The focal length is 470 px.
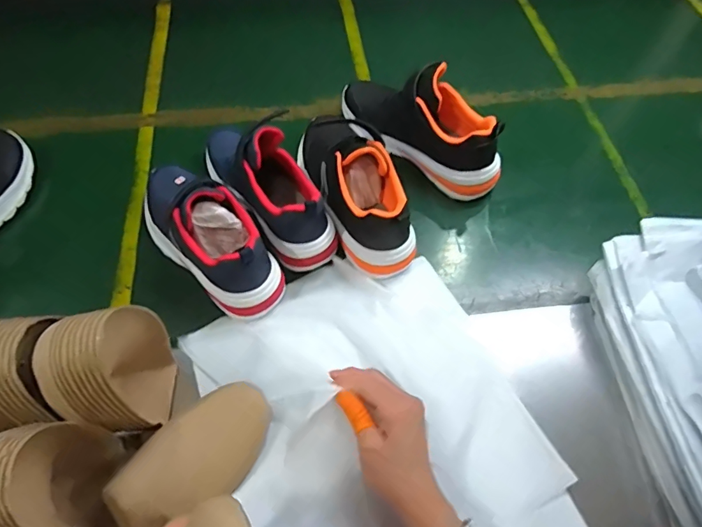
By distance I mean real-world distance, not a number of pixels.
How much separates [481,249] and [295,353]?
28.0 cm

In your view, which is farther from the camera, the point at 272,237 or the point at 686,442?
the point at 272,237

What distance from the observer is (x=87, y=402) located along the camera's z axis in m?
0.35

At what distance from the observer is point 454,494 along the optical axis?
0.42m

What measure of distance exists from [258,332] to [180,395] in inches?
3.99

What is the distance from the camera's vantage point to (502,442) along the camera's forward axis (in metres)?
0.45

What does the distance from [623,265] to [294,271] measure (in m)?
0.37

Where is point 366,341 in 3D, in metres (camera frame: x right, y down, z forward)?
(0.017, 0.083, 0.501)

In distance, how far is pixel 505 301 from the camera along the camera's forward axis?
1.851 ft

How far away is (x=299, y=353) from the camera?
0.49 metres

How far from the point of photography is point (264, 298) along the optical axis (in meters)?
0.52

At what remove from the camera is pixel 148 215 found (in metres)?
0.59

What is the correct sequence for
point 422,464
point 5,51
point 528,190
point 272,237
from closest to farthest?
1. point 422,464
2. point 272,237
3. point 528,190
4. point 5,51

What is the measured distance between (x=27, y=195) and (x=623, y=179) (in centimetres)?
82.4

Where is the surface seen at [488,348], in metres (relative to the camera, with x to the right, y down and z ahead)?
(0.147, 0.091, 0.500)

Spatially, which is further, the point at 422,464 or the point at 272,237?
the point at 272,237

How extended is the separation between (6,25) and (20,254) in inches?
17.86

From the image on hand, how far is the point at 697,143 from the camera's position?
0.74 meters

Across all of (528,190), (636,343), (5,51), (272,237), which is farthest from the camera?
(5,51)

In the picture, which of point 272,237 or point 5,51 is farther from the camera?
point 5,51

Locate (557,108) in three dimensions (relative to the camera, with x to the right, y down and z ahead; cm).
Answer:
(33.1, -24.8, 74.4)

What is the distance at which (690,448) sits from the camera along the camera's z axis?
40.9 centimetres

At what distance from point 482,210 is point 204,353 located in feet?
1.32
